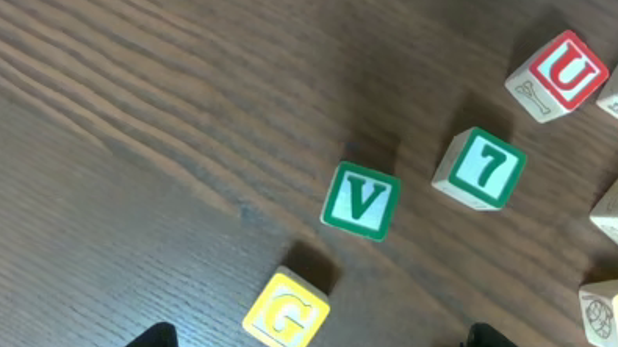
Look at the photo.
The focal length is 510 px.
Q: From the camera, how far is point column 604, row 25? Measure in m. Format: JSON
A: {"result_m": 0.27}
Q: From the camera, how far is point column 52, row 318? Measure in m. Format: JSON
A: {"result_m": 0.26}
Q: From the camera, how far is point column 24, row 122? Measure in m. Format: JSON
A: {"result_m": 0.26}
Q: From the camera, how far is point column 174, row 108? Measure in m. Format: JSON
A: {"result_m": 0.27}
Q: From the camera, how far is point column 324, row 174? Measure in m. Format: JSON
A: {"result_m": 0.26}
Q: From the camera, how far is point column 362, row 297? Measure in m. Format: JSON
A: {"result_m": 0.26}
